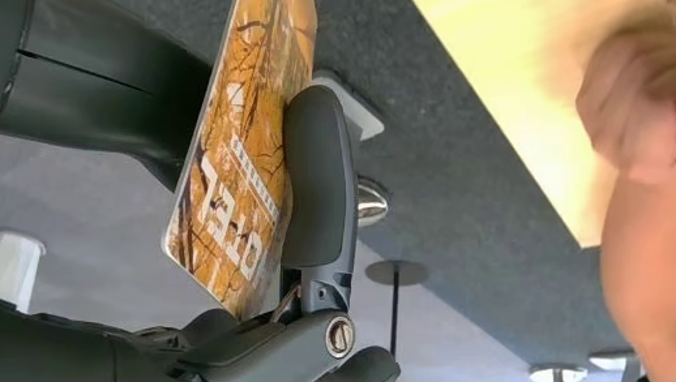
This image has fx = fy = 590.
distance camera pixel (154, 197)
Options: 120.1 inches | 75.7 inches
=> 75.7 inches
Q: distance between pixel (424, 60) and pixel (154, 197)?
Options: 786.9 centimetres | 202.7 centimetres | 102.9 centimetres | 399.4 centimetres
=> 102.9 centimetres
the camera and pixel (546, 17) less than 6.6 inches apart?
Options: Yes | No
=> No
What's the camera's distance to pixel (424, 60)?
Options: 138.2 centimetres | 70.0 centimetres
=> 138.2 centimetres
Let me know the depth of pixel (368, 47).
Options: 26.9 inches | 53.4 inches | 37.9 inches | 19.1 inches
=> 53.4 inches
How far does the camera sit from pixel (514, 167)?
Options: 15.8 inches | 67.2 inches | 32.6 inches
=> 67.2 inches
